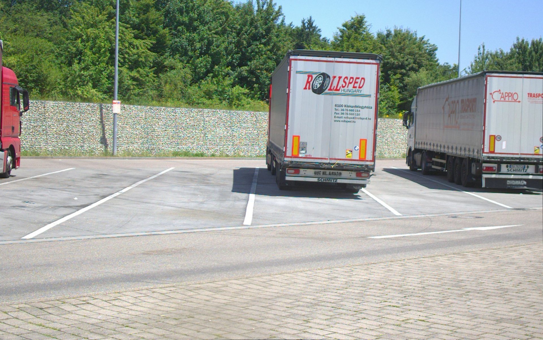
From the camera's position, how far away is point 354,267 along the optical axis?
11.2 meters

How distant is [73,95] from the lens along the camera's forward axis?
49.8 metres

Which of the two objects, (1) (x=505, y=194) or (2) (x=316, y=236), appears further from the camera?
(1) (x=505, y=194)

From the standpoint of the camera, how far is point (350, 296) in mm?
9185

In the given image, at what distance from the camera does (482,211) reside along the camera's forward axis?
80.4ft

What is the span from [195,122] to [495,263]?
135 ft

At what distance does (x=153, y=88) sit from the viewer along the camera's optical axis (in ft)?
171

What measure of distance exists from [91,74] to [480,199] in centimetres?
2741

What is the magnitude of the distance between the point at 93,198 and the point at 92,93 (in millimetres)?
27810

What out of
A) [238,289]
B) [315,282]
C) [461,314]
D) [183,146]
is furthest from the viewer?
[183,146]

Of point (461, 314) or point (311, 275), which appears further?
point (311, 275)

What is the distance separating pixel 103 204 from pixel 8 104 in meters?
7.80

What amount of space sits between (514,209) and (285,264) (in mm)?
14680

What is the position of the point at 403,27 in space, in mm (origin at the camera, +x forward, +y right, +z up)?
(73357, 10118, 10413)

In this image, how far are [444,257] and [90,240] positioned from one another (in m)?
6.08

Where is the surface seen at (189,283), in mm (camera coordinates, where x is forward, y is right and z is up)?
(10480, -865, -1257)

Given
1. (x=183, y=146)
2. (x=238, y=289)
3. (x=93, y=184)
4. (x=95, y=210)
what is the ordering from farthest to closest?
(x=183, y=146) > (x=93, y=184) > (x=95, y=210) > (x=238, y=289)

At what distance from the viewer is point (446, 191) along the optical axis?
32.0m

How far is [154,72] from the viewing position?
52465mm

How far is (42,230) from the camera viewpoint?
1673 cm

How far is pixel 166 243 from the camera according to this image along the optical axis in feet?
49.3

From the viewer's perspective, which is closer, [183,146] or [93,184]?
[93,184]

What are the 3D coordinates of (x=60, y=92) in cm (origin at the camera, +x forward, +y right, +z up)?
(4845, -1045, 367)
